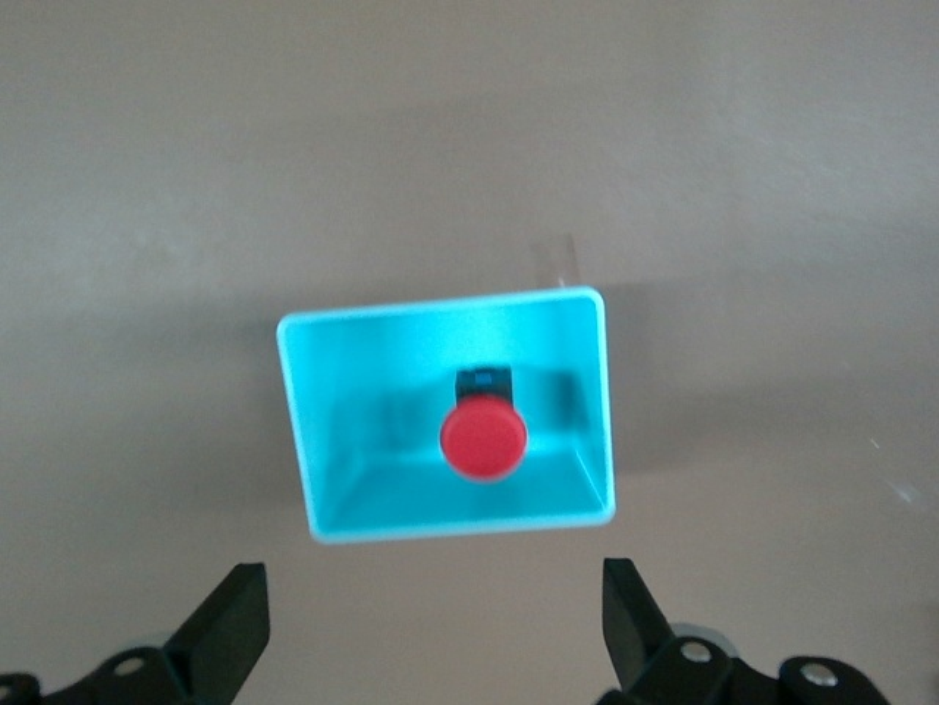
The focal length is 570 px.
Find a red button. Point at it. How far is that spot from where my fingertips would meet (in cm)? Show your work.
Where the fingertips would meet: at (438, 574), depth ~ 16.4 cm
Red button: at (484, 434), depth ~ 26.1 cm
Forward = object depth - fingertip depth = 26.1 - 16.4 = 9.7 cm
Right of the fingertips ~ 1.5 cm
Down from the fingertips ~ -2.8 cm
Total distance = sqrt(forward**2 + right**2 + down**2) = sqrt(9.7**2 + 1.5**2 + (-2.8)**2) = 10.2 cm
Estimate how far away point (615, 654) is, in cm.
13.5
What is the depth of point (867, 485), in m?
0.339
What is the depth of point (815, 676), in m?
0.094
